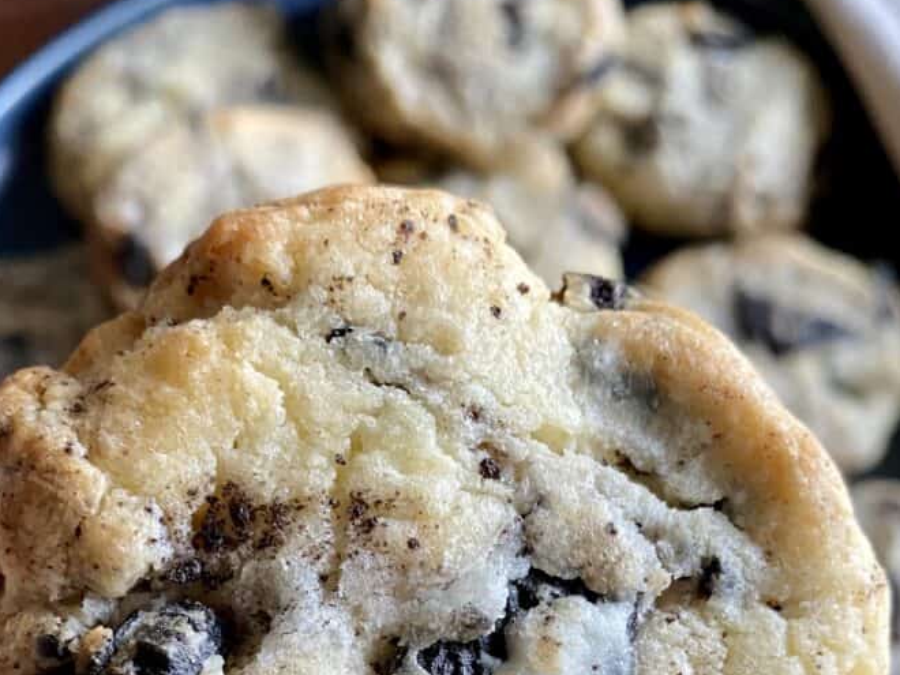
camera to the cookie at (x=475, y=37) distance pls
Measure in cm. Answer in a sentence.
The range from the camera to the cookie at (x=475, y=37) is 49.9 cm.
